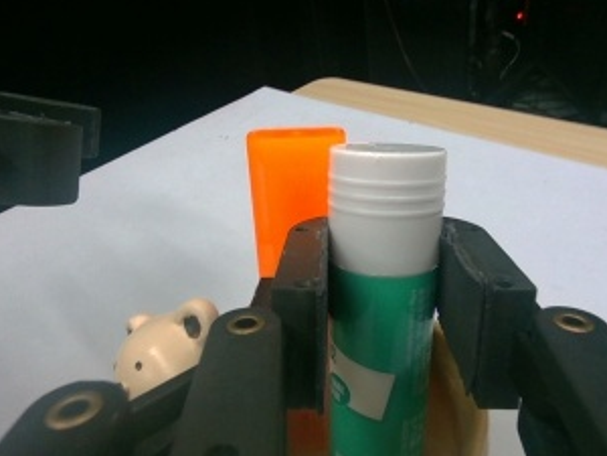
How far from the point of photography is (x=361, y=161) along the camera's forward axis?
8.1cm

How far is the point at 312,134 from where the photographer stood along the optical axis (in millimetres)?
104

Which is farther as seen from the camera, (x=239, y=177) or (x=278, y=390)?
(x=239, y=177)

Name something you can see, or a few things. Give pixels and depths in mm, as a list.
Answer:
- green glue stick [381,321]: 85 mm
- orange marker [290,193]: 96 mm

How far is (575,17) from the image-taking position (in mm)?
1410

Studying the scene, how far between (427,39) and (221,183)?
124.9 cm

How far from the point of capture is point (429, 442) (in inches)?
3.83

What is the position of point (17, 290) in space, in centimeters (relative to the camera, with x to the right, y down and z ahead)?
(-17.9, 3.9, 29.2)

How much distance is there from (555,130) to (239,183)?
10.73 inches

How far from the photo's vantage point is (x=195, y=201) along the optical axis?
33.7 centimetres

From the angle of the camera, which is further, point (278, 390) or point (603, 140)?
point (603, 140)

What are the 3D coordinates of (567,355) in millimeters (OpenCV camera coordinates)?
(37, 18, 58)

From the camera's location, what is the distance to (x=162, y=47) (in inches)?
37.86

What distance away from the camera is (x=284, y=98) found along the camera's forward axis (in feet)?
1.55

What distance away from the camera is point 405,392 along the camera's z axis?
8.8cm

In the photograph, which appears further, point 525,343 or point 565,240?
point 565,240

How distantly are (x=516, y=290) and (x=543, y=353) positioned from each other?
0.01 m

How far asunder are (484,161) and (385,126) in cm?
10.1
